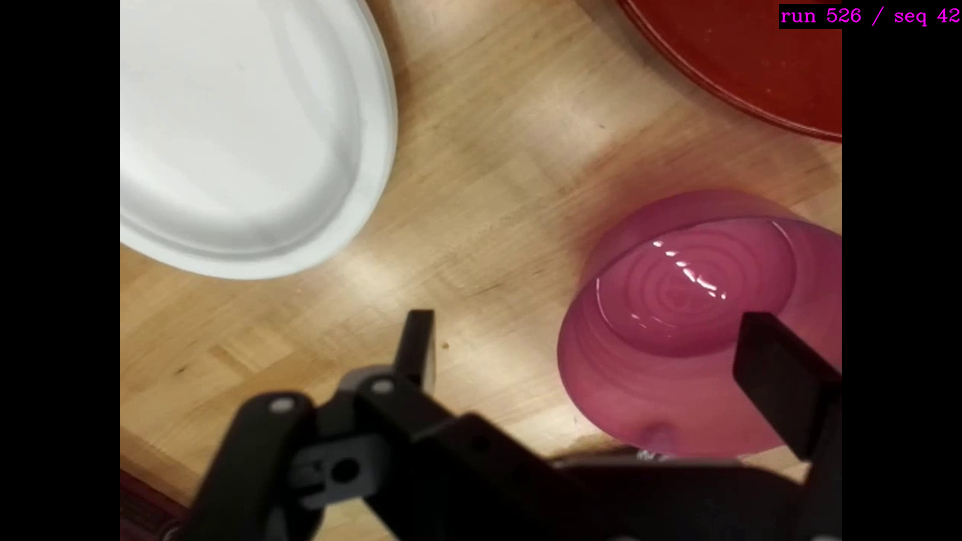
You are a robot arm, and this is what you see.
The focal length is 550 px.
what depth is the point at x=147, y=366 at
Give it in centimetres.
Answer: 31.0
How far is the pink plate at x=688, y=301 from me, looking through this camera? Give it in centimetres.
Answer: 24.6
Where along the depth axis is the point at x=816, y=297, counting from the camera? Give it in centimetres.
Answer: 22.6
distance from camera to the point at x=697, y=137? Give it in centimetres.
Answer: 20.5
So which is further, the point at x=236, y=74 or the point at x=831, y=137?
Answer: point at x=236, y=74
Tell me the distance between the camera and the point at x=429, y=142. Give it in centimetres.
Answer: 21.9
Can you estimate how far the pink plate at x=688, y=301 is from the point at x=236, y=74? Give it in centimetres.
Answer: 20.7
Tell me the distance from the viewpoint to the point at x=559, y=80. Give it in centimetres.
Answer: 20.0
